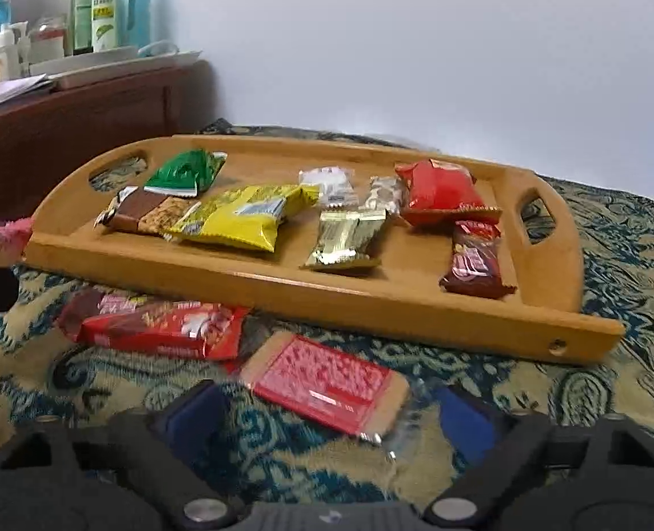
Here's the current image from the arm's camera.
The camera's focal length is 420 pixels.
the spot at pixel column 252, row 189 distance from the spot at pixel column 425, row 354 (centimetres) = 16
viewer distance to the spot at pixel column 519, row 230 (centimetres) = 27
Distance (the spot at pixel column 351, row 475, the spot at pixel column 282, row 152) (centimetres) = 34
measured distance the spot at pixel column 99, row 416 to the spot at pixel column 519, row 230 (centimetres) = 27
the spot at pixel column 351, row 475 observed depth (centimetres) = 13
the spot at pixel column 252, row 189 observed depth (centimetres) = 28
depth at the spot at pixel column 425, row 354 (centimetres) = 18
